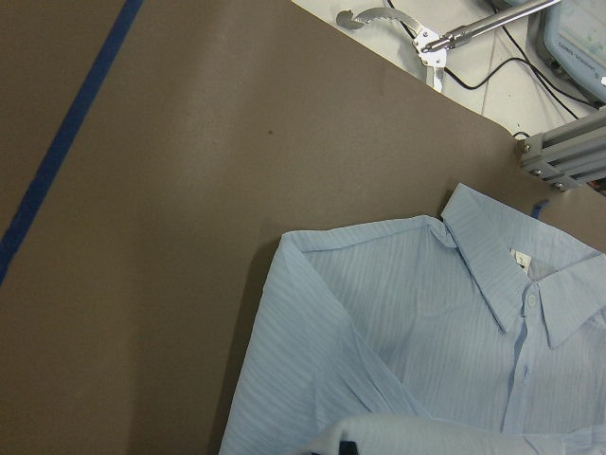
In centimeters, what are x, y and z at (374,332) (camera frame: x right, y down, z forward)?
(5.4, 7.8, 33.8)

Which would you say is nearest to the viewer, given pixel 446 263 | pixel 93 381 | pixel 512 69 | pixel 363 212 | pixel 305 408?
pixel 93 381

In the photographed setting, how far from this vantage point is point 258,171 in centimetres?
32.2

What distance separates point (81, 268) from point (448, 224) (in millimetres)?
285

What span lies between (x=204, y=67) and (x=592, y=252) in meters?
0.42

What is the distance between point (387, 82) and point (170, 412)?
0.31m

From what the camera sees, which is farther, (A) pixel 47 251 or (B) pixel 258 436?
(B) pixel 258 436

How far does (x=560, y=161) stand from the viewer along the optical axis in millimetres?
417

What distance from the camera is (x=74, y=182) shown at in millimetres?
268

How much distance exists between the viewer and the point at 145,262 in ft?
0.91

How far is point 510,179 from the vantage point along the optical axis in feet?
1.42

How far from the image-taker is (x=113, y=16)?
297 millimetres

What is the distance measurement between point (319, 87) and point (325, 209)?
10.0cm

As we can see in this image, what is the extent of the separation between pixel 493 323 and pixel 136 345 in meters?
0.30

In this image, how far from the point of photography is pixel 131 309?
0.882ft

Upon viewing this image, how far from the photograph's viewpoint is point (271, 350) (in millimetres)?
292

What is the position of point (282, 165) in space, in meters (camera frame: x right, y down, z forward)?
(-0.016, -0.049, 0.331)

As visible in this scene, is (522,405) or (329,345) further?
(522,405)

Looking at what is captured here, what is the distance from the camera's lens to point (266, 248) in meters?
0.32

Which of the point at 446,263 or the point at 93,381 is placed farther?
the point at 446,263

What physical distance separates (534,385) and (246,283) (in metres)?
0.28

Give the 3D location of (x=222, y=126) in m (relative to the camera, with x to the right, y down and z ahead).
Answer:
(-0.058, -0.074, 0.316)

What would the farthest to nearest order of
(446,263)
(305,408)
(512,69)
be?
(512,69) > (446,263) > (305,408)
